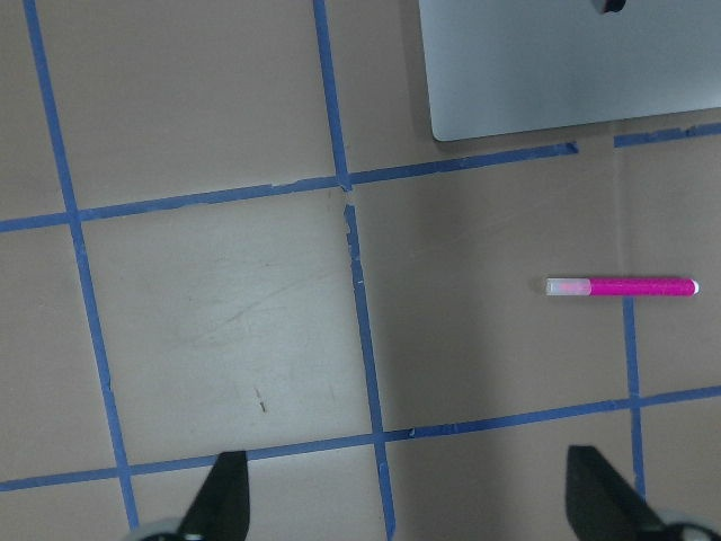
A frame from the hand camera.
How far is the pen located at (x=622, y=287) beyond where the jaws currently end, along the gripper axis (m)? Roughly 0.308 meters
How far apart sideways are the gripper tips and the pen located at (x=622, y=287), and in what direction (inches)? Right 8.5 inches
